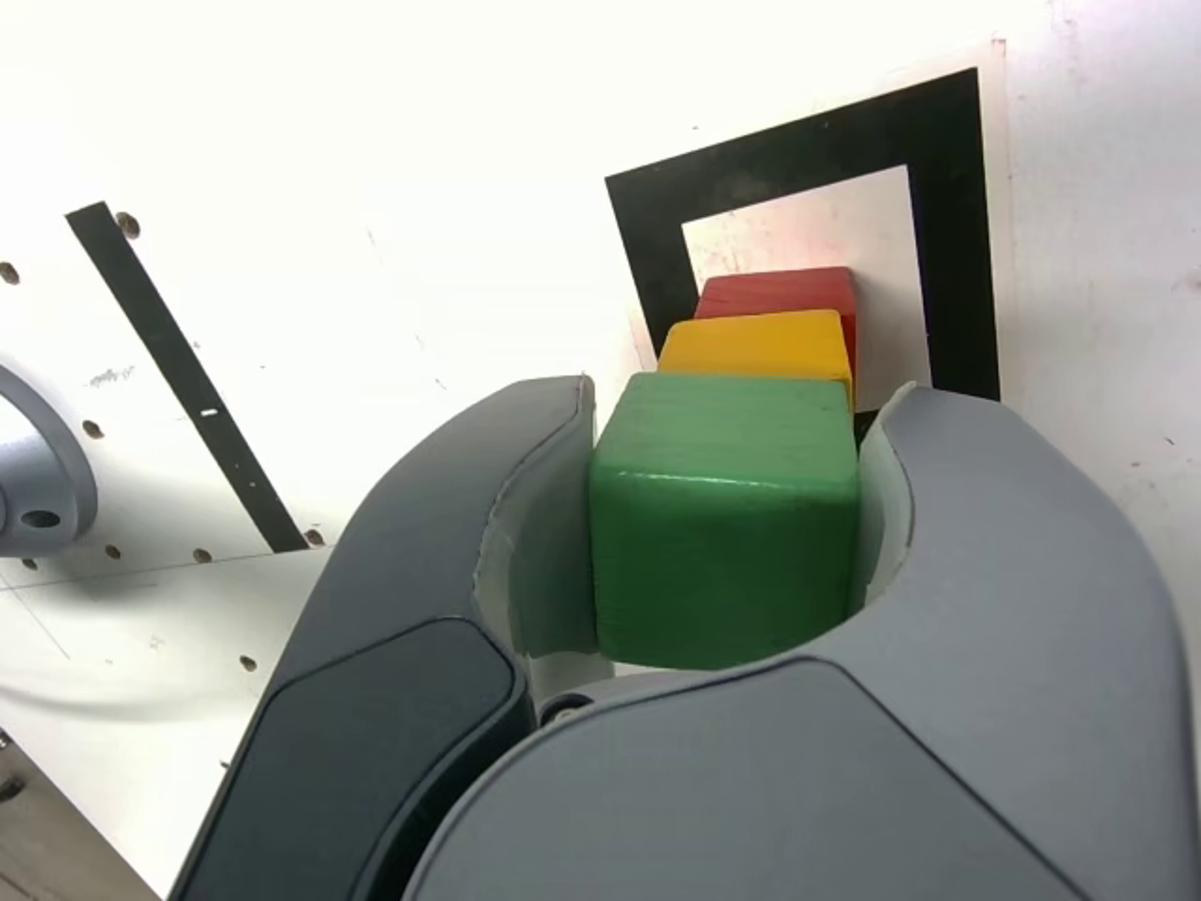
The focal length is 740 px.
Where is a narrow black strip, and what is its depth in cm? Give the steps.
Location: (94, 226)
Edges: (84, 209), (288, 551)
Size in the image = sqrt((288 - 84)**2 + (551 - 209)**2) = 398 px
Real size ~ 14.9 cm
Distance = focal length * real size / size in the image = 740 * 14.9 / 398 = 27.7 cm
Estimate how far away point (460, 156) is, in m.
0.216
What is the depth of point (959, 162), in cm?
18.9
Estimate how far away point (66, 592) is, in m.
0.369
